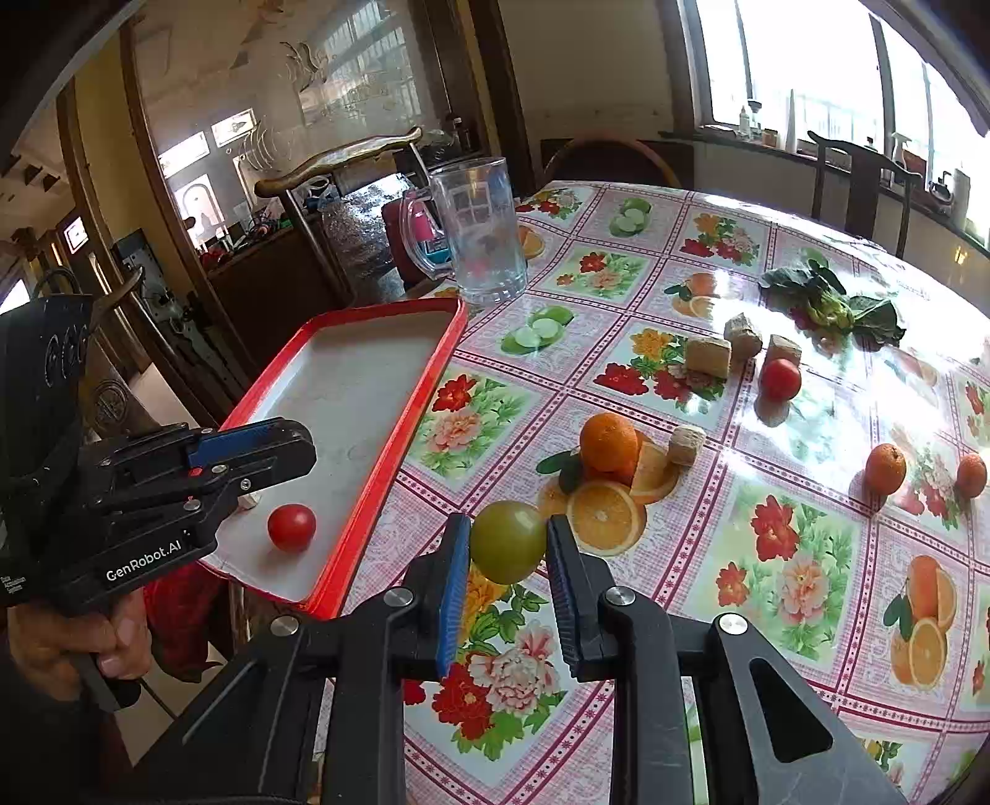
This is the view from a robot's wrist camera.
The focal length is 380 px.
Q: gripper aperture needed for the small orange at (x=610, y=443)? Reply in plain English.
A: For the small orange at (x=610, y=443), the width is 3.4 cm.
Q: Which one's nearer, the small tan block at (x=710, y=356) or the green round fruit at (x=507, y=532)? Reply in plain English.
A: When the small tan block at (x=710, y=356) and the green round fruit at (x=507, y=532) are compared by distance to the camera, the closer is the green round fruit.
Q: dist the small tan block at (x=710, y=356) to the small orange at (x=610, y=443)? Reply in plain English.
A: The vector from the small tan block at (x=710, y=356) to the small orange at (x=610, y=443) has a length of 12.0 cm.
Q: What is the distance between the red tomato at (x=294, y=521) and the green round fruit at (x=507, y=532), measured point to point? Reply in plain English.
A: Taking depth into account, the red tomato at (x=294, y=521) and the green round fruit at (x=507, y=532) are 16.3 cm apart.
